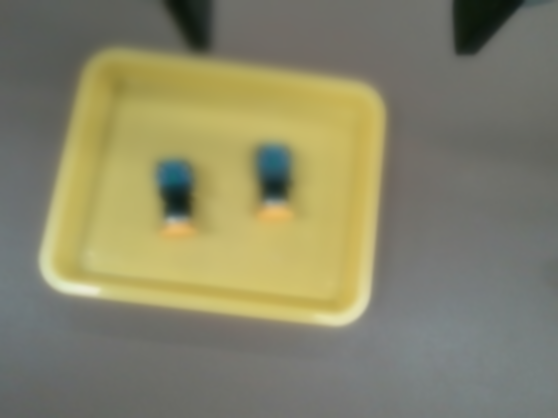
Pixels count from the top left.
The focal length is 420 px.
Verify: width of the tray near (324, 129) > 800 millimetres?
No
